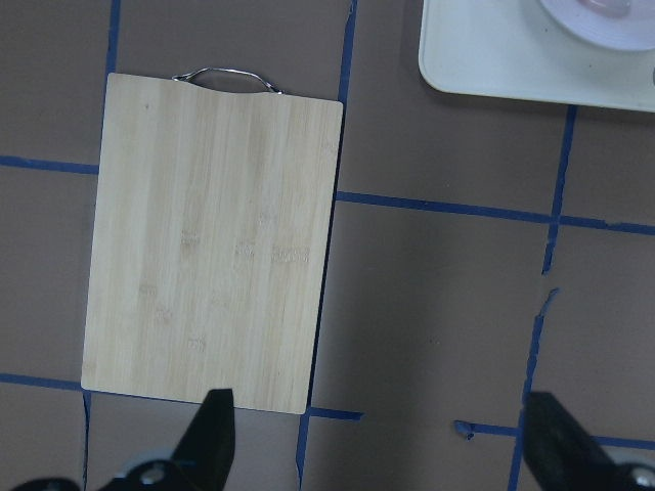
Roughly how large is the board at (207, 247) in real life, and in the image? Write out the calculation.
Actual span ≈ 33.2 cm
Edges: (190, 401), (225, 93)
Apparent span = √((225 − 190)² + (401 − 93)²) = 310 px
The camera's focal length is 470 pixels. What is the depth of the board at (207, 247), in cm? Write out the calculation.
Depth = focal length × actual span / apparent span = 470 × 33.2 / 310 = 50.3 cm
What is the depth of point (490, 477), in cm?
53.3
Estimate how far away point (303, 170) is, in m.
0.50
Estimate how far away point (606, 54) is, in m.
0.49
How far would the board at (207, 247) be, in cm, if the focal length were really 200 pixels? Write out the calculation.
Depth = focal length × actual span / apparent span = 200 × 33.2 / 310 = 21.4 cm
